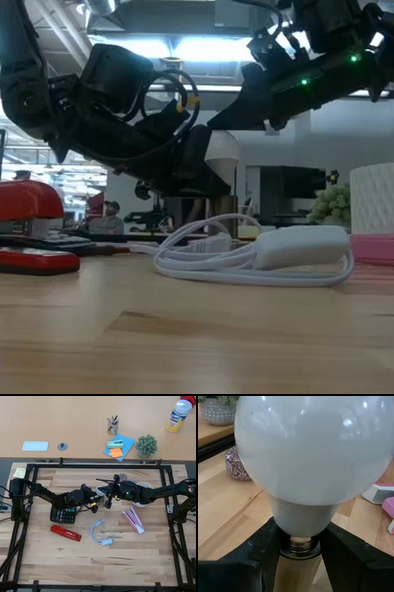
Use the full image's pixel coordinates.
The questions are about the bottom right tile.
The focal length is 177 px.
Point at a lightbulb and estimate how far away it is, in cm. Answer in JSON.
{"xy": [317, 456], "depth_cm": 5.3}
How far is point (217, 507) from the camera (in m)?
0.236
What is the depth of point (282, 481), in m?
0.060
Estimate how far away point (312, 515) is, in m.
0.075
